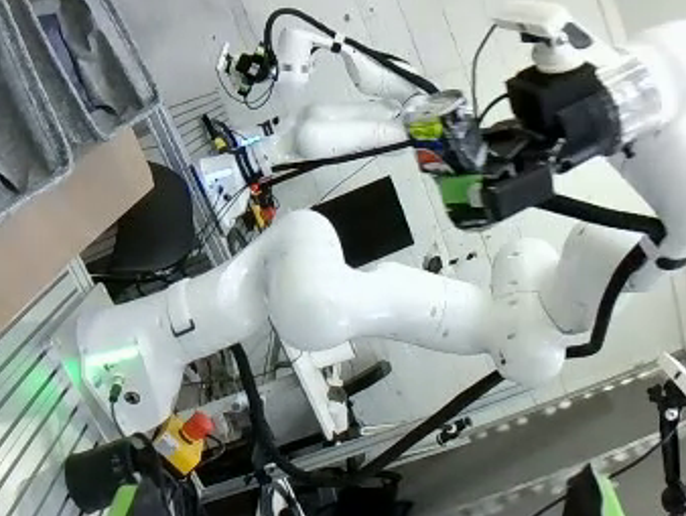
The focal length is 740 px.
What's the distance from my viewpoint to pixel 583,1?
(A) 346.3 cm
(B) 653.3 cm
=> (A)
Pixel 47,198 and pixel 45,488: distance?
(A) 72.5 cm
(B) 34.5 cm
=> (B)
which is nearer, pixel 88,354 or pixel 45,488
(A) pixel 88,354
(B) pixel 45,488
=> (B)
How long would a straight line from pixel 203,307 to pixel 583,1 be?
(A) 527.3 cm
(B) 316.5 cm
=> (B)
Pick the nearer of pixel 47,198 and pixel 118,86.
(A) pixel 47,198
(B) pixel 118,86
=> (A)
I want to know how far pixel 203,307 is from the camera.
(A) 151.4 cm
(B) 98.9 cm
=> (B)
